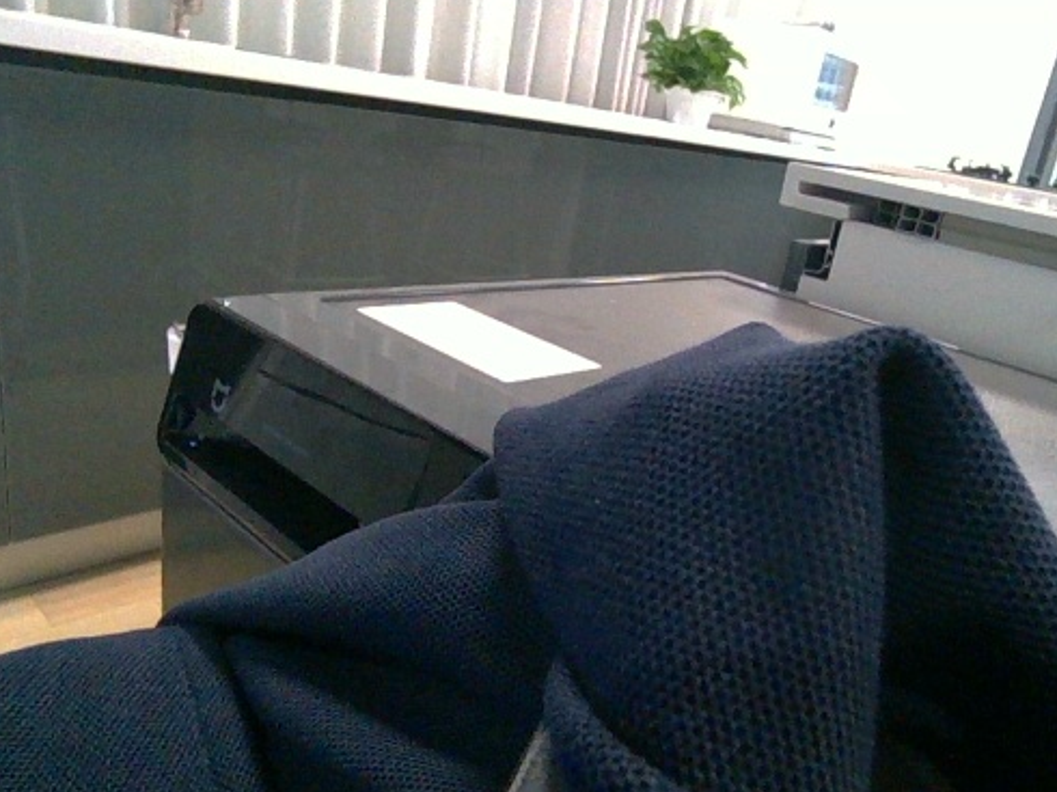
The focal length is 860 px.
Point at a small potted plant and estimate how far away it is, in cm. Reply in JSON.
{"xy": [689, 67], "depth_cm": 234.9}
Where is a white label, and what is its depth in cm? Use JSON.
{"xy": [488, 344], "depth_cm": 47.2}
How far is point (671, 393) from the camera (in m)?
0.073
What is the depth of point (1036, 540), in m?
0.068
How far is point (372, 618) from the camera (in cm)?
10.2
